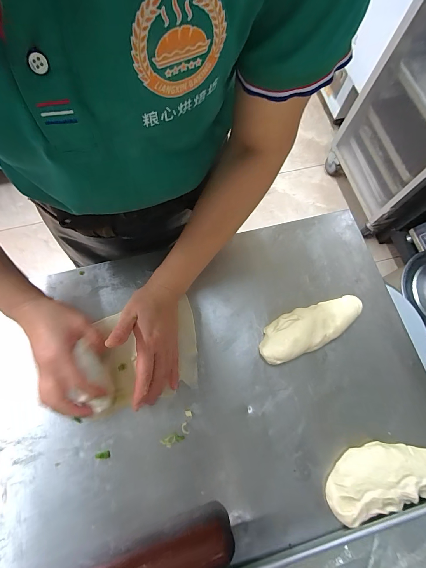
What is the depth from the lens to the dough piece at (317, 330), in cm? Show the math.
Edge pixels: (258, 349), (362, 305)
Real size parallel to the image plane: about 16.5 cm
Size in pixels = sqrt((362 - 258)^2 + (349 - 305)^2) = 113 px
Focal length: about 280 px
Depth = focal length * real size / size in pixels = 280 * 16.5 / 113 = 40.9 cm
